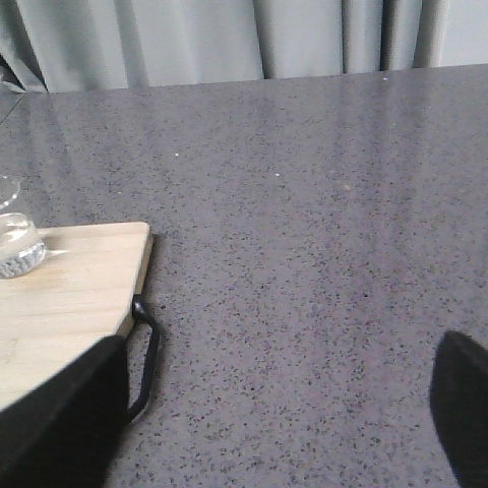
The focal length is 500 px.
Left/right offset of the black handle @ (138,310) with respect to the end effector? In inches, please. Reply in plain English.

Seen from the wrist camera, the black handle @ (138,310) is offset from the fingertips by 3.9 inches left.

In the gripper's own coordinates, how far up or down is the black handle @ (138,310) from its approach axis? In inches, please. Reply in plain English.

The gripper's vertical error to the black handle @ (138,310), expressed in its own frame, is 3.8 inches down.

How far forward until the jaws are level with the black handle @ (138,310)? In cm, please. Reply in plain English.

The remaining forward travel before the fingers are even with the black handle @ (138,310) is 20.2 centimetres.

